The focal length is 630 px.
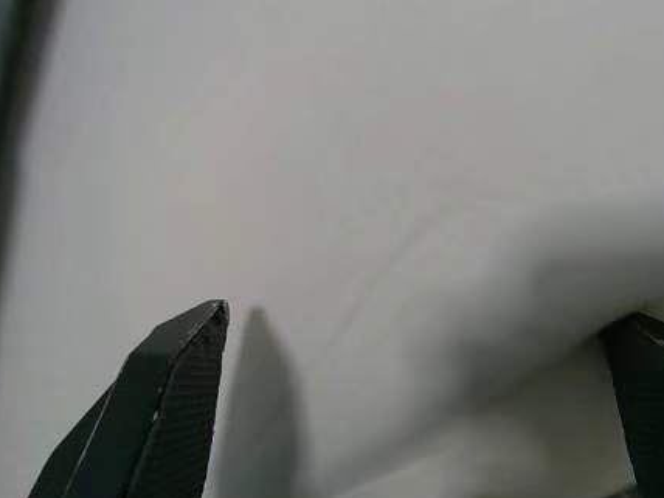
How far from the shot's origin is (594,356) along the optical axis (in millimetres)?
97

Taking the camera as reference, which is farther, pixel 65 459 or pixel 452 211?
pixel 452 211

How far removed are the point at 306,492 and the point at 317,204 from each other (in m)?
0.055

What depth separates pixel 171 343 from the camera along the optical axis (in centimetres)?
9.0

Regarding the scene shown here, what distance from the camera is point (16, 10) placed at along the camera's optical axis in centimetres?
19.7

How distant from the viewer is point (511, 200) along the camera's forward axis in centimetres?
9.8

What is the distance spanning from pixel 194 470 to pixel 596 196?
0.071 m

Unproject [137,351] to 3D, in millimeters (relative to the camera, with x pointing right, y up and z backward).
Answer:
(-27, -14, -89)

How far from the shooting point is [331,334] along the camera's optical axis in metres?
0.114

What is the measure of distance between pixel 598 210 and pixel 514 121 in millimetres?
20

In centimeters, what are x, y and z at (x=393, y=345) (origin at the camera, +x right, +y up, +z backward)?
(1.0, -1.6, -10.6)

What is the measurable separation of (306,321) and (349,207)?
2.4cm

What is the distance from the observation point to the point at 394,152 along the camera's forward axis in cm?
11.7

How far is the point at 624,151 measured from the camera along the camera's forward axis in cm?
9.0

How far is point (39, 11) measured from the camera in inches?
8.10

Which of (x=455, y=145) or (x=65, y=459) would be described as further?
(x=455, y=145)

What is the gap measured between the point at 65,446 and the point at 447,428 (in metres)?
0.059

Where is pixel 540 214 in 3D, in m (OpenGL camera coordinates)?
(0.032, 0.005, -0.096)

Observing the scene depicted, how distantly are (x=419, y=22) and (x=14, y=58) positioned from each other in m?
0.142

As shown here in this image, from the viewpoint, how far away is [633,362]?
89 millimetres

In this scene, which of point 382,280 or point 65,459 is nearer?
point 65,459
